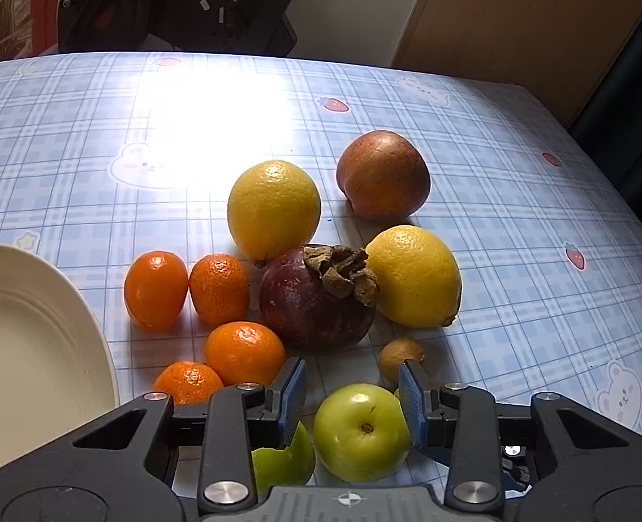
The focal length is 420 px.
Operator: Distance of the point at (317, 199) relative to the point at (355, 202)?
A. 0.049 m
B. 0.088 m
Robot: A
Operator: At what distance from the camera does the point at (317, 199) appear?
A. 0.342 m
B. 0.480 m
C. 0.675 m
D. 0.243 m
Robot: D
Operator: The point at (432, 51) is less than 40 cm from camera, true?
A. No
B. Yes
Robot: A
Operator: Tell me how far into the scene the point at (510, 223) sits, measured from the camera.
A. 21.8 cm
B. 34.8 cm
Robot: B
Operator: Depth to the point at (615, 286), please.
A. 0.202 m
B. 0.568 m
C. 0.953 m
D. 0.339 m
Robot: D
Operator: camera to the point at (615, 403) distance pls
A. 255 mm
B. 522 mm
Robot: A
